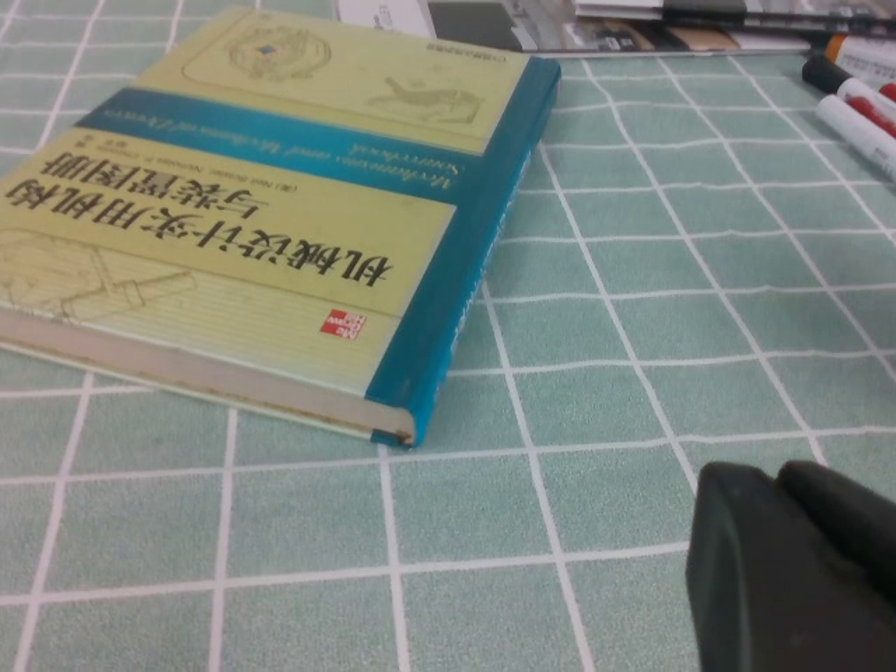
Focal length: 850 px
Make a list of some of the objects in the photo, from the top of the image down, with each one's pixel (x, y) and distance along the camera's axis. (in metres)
1. marker pen: [818, 70]; 0.499 m
2. marker pen: [863, 135]; 0.441 m
3. yellow and blue book: [283, 214]; 0.334 m

